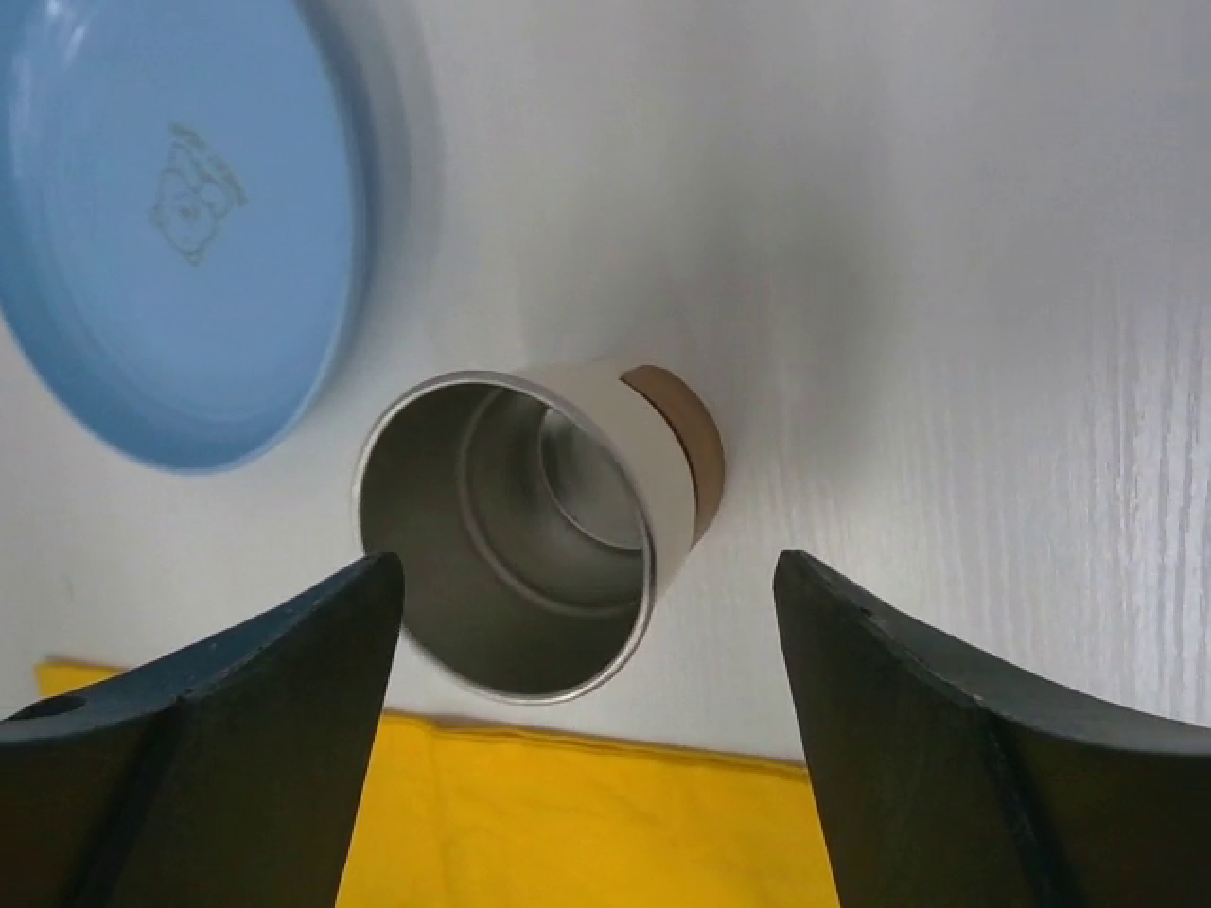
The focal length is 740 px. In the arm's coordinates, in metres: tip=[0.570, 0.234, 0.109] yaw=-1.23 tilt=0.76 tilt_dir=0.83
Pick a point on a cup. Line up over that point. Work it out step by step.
Cup: at (544, 500)
Spot straight below the gripper: (703, 472)
Offset right in the picture ~ -0.051 m
Offset up in the picture ~ -0.013 m
Picture right, in the arm's axes = (cos(yaw), sin(yaw)) = (cos(-1.23), sin(-1.23)) = (0.334, -0.942)
Picture up, in the arm's axes = (-sin(yaw), cos(yaw)) = (0.942, 0.334)
Move = offset right * picture right + offset up * picture up = -0.051 * (0.334, -0.942) + (-0.013) * (0.942, 0.334) = (-0.029, 0.044) m
Target = tip + move = (0.570, 0.234) + (-0.029, 0.044) = (0.541, 0.278) m
Distance to move = sqrt((-0.029)**2 + 0.044**2) = 0.053 m
Lined up to begin with (within 0.02 m)? 0.053 >= 0.02, so no
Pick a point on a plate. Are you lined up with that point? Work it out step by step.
Plate: at (182, 188)
Spot straight below the gripper: (703, 472)
Offset right in the picture ~ -0.202 m
Offset up in the picture ~ 0.091 m
Picture right, in the arm's axes = (cos(yaw), sin(yaw)) = (cos(-1.23), sin(-1.23)) = (0.334, -0.942)
Picture up, in the arm's axes = (-sin(yaw), cos(yaw)) = (0.942, 0.334)
Move = offset right * picture right + offset up * picture up = -0.202 * (0.334, -0.942) + 0.091 * (0.942, 0.334) = (0.018, 0.221) m
Target = tip + move = (0.570, 0.234) + (0.018, 0.221) = (0.588, 0.455) m
Distance to move = sqrt(0.018**2 + 0.221**2) = 0.222 m
Lined up (within 0.02 m)? 0.222 >= 0.02, so no
